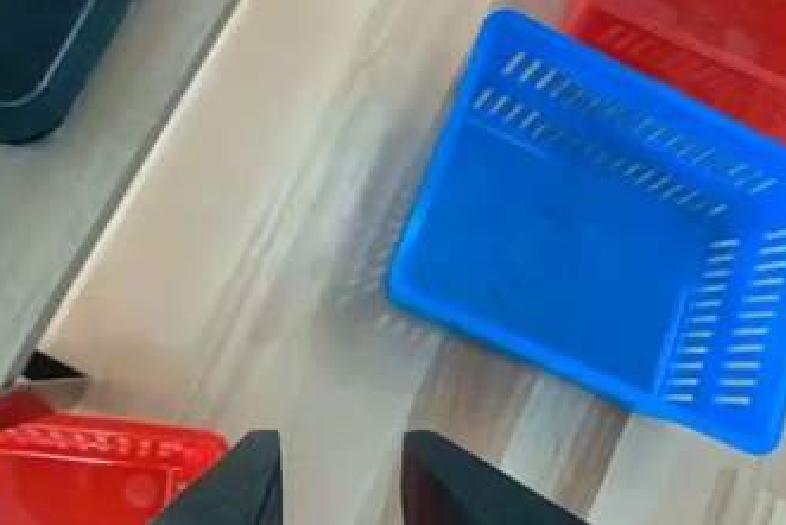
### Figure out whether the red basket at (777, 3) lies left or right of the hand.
To line up with the red basket at (777, 3), the gripper must shift right.

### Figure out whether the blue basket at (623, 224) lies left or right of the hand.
To line up with the blue basket at (623, 224), the gripper must shift right.

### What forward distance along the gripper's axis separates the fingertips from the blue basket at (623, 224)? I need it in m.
Moving straight along its axis, the tool tip reaches the level of the blue basket at (623, 224) after 0.239 meters.

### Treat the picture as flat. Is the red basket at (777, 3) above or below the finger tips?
The red basket at (777, 3) appears above the finger tips in the picture.

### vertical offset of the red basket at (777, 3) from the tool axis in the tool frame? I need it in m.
The TCP, moving up or down in the gripper frame to center on the red basket at (777, 3), needs to go 0.080 meters up.

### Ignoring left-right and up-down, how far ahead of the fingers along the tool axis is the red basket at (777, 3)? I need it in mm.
Moving straight along its axis, the tool tip reaches the level of the red basket at (777, 3) after 302 millimeters.

